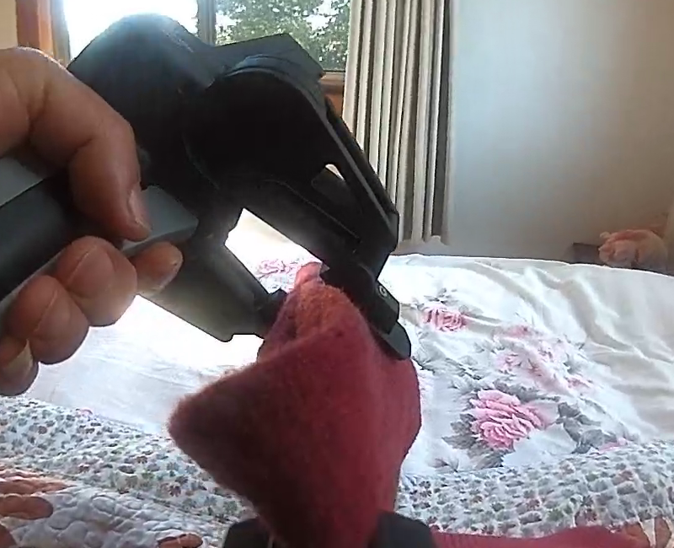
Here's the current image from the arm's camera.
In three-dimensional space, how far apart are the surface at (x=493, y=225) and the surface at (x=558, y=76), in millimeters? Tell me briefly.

The straight-line distance between the surface at (x=493, y=225) and the surface at (x=558, y=76) is 604 mm.

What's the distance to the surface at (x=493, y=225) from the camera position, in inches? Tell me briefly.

From the viewpoint of this photo, the surface at (x=493, y=225) is 72.3 in away.

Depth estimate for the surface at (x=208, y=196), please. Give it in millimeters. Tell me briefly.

The surface at (x=208, y=196) sits 189 mm from the camera.

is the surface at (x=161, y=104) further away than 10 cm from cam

yes

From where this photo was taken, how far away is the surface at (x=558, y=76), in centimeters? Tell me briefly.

Measured from the camera, the surface at (x=558, y=76) is 159.2 cm away.

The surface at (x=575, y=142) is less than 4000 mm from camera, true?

yes

